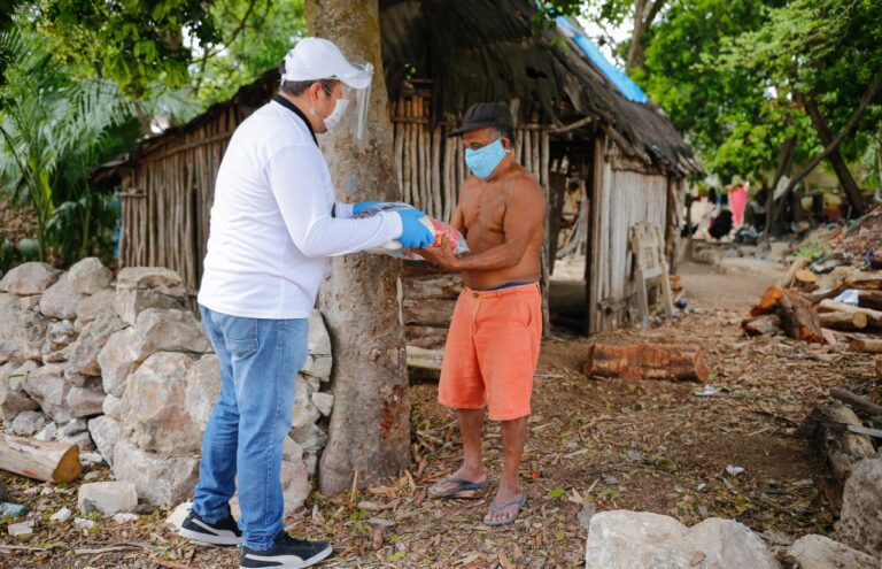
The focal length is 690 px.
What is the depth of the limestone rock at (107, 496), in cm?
403.9
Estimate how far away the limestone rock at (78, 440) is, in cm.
508.6
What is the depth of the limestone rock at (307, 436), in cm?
407.4
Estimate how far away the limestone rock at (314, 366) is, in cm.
406.2
